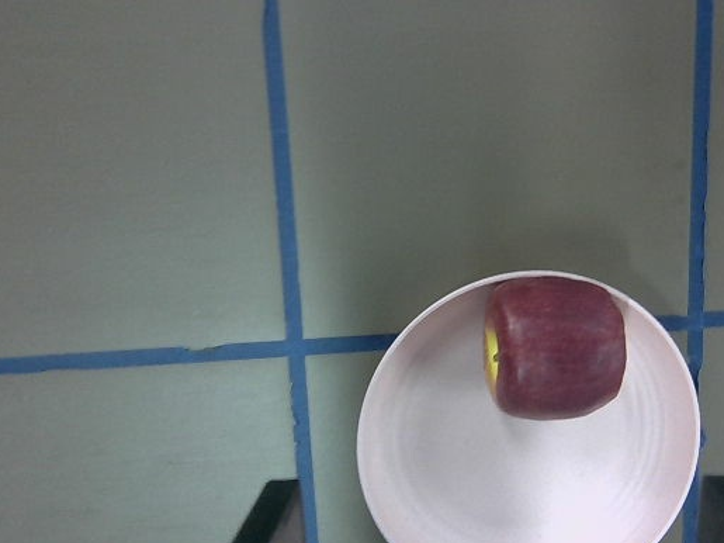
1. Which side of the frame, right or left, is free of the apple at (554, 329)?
left
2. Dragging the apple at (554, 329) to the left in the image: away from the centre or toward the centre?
toward the centre
